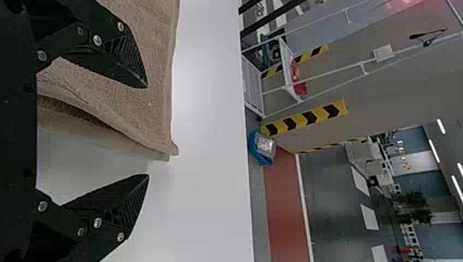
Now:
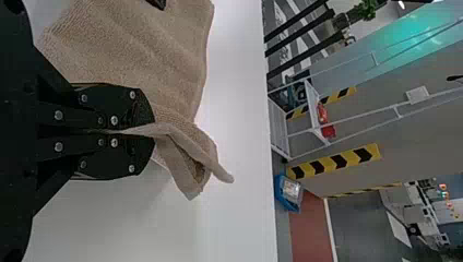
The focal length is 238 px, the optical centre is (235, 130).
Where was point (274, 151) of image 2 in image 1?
[249, 109]
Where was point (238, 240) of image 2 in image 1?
[214, 157]
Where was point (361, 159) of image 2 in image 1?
[330, 115]
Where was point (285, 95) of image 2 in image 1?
[260, 54]
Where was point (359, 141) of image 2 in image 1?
[329, 98]
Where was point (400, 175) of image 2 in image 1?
[363, 129]
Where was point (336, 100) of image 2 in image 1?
[309, 59]
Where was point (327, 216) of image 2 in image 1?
[297, 170]
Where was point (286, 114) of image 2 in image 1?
[261, 73]
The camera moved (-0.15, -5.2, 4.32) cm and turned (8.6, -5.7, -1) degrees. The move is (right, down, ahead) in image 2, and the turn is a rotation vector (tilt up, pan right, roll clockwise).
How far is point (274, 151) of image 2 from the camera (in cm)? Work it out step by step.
Same point in image 1: (249, 109)
Lens distortion: small
Without the rotation = (249, 109) rotated by (-8.6, 5.7, 1) degrees = (273, 145)
Shift in y = 145 - 151 = -6 px, too small to triangulate
Depth by eye ~ 220.5 cm
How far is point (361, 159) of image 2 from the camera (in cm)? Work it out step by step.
Same point in image 1: (330, 115)
Lens distortion: small
Without the rotation = (330, 115) rotated by (-8.6, 5.7, 1) degrees = (359, 153)
Shift in y = 153 - 159 = -6 px, too small to triangulate
Depth by eye ~ 185.9 cm
